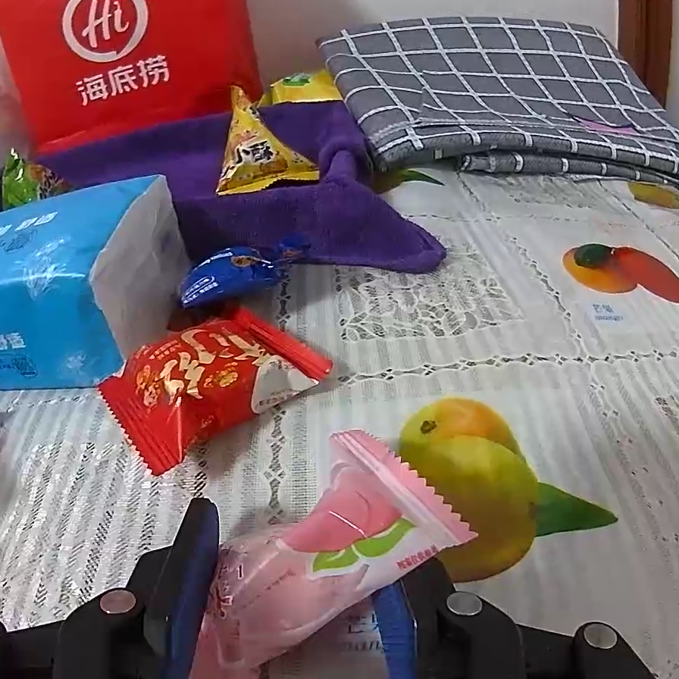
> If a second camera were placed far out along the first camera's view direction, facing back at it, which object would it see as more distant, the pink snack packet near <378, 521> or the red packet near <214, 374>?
the pink snack packet
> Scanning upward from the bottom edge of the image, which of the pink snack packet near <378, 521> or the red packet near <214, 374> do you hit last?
the red packet
